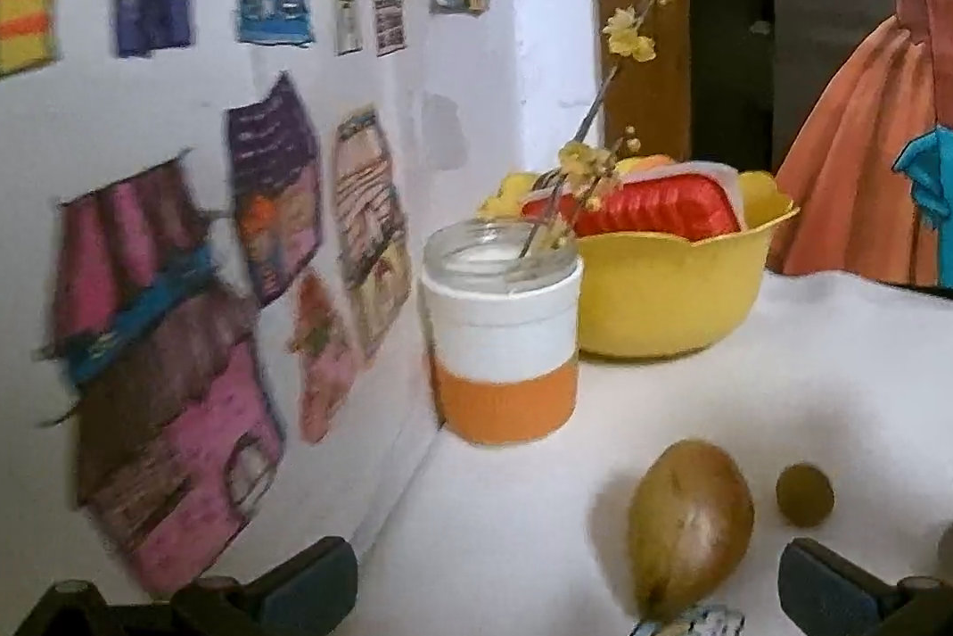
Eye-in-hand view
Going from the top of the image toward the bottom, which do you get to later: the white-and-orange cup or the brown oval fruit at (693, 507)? the brown oval fruit
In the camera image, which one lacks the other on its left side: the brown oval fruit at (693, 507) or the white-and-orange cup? the white-and-orange cup
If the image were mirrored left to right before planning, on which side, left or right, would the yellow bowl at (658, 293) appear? left
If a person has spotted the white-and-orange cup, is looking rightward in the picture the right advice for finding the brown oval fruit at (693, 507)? yes
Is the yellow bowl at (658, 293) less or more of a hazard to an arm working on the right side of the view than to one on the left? more
